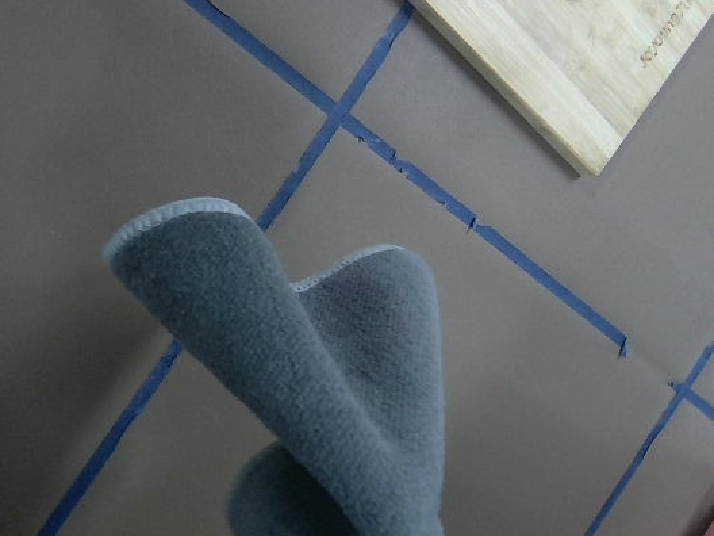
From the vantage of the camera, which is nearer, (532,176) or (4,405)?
(4,405)

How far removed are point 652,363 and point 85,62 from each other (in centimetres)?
48.6

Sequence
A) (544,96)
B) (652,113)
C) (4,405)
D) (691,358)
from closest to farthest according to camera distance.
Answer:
(4,405) → (544,96) → (652,113) → (691,358)

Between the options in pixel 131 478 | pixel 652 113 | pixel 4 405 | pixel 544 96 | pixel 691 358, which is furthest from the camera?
pixel 691 358

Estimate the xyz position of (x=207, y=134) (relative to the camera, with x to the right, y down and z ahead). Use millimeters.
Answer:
(-91, -81, 383)

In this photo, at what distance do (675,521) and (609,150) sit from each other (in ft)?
1.180

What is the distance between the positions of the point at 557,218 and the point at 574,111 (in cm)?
8.0

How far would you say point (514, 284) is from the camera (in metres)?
0.477

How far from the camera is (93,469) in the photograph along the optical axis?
15.76 inches

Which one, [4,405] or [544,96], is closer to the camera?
[4,405]

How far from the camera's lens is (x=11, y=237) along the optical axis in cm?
35.9

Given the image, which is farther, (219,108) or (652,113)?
(652,113)

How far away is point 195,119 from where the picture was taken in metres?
0.379

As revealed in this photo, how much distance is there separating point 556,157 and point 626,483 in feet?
0.980

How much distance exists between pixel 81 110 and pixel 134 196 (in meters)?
0.056

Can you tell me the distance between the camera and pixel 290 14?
1.262 feet

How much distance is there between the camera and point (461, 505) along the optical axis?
50.1cm

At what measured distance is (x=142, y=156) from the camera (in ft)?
1.226

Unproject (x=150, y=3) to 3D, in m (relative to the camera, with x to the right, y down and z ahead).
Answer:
(-0.119, -0.152, 0.359)

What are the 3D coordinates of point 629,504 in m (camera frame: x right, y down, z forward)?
(0.241, 0.209, 0.561)

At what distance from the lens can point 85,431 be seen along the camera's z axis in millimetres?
394

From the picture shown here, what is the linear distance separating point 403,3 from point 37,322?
0.991 feet

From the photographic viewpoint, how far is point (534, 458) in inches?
20.31
